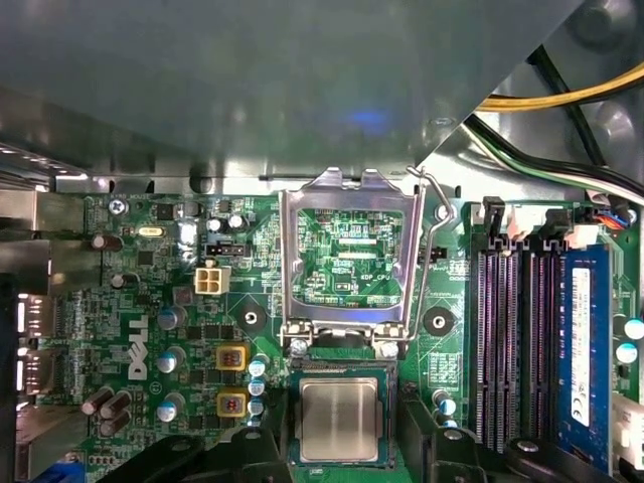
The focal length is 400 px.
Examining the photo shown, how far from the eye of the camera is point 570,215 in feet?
0.509

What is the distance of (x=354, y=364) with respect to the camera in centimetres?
15.7

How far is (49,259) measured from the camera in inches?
5.26

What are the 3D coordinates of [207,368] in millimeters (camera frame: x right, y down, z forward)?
(-47, 50, 161)

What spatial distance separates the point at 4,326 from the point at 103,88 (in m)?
0.074

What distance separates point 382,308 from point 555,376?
0.071 metres

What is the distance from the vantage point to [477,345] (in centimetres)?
15.7

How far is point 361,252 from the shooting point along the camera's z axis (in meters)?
0.161

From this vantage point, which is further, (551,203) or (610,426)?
(551,203)

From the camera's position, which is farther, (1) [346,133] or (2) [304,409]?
(2) [304,409]

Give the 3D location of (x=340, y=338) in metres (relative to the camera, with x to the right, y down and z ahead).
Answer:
(0.007, 0.036, 0.157)

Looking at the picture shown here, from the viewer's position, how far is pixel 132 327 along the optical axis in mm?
162

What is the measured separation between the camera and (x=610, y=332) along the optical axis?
0.125m

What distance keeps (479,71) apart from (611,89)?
0.083 meters

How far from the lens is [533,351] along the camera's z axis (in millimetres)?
152

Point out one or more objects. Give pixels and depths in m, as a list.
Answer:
- dark socket (364, 364): 0.157 m
- green motherboard (162, 303): 0.162 m
- cpu (339, 421): 0.153 m

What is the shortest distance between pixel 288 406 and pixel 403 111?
111 millimetres

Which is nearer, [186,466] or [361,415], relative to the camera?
[186,466]
